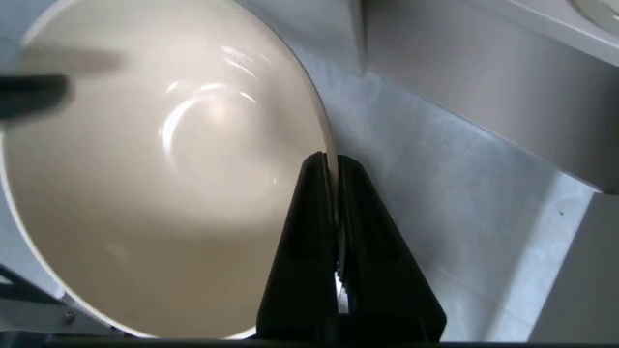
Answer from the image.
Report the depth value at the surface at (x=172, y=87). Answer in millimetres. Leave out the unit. 172
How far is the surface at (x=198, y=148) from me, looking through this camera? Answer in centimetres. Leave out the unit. 18.4
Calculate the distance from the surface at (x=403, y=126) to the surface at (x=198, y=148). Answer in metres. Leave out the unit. 0.488
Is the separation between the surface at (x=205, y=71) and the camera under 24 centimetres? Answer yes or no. yes
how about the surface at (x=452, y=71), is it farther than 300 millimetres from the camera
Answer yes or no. yes
